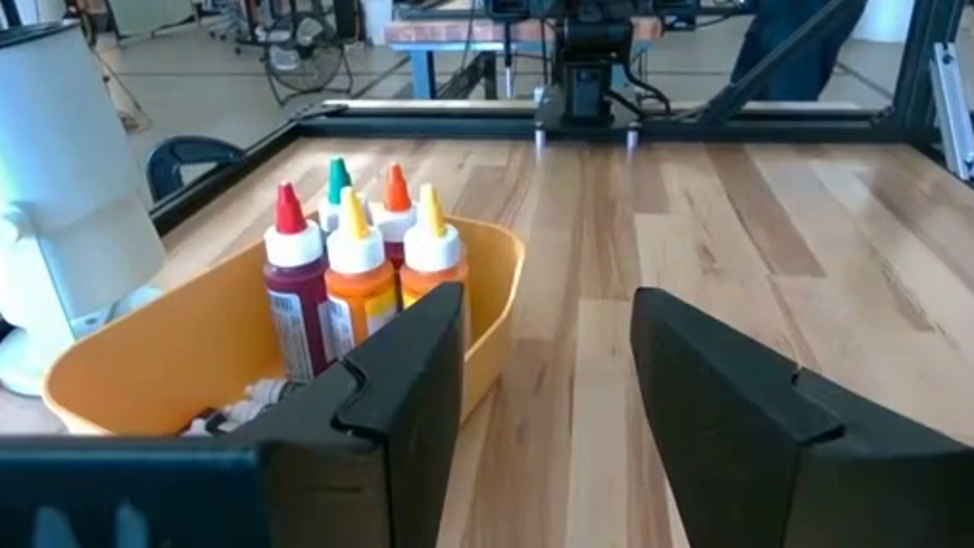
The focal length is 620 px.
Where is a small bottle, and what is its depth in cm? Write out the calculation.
Location: (300, 308)
Edges: (265, 286), (322, 279)
Span in the image = sqrt((322 - 265)^2 + (286 - 279)^2) = 57 px
Real span ≈ 3.0 cm
Distance from the camera = focal length * real span / span in the image = 620 * 3.0 / 57 = 32.6 cm
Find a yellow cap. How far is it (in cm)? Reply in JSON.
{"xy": [429, 200], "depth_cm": 30.4}
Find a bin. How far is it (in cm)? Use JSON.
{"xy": [173, 360], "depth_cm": 30.8}
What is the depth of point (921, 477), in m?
0.05
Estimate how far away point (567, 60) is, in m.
0.71
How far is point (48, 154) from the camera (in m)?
0.32
